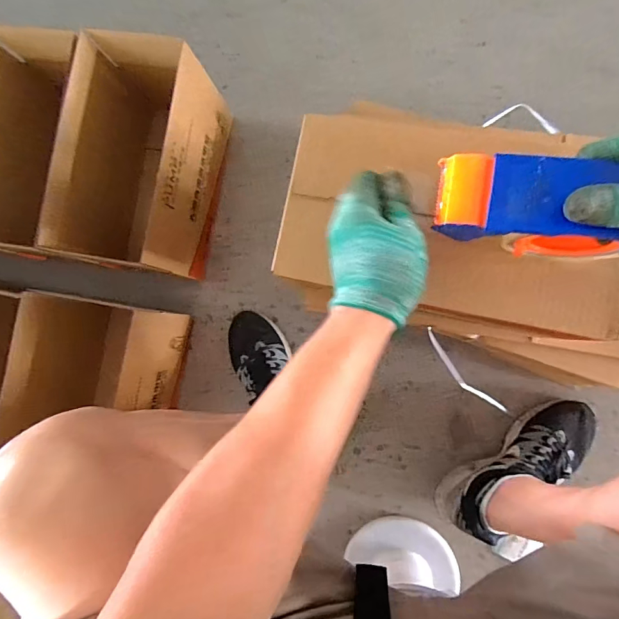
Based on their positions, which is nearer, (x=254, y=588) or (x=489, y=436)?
(x=254, y=588)

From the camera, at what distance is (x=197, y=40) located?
85.6cm

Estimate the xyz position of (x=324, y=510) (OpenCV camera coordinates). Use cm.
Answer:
(2.7, 35.7, 72.3)

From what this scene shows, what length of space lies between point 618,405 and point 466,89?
62.6 centimetres

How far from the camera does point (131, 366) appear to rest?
601mm

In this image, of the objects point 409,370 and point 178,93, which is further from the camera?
point 409,370

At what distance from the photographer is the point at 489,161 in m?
0.307

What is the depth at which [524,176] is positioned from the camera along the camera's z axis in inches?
11.88

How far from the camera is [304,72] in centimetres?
77.0

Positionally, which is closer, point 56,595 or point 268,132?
point 56,595

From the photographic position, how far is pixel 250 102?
2.675ft

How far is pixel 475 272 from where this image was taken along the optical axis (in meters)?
0.402

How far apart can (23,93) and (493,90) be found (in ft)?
2.855

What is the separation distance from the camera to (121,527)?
29.1 centimetres

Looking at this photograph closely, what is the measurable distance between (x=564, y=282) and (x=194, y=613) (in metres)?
0.390

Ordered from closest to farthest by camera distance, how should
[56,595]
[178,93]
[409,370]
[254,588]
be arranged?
[254,588]
[56,595]
[178,93]
[409,370]

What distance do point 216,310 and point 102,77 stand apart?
0.435 m

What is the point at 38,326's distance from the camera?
25.03 inches

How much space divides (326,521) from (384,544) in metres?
0.110

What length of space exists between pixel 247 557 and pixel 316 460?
0.229ft

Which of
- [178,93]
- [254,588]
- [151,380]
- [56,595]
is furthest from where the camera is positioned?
[151,380]

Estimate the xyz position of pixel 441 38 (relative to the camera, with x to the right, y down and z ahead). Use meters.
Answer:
(0.251, -0.517, 0.776)

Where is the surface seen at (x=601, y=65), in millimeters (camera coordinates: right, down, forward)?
(527, -442, 736)
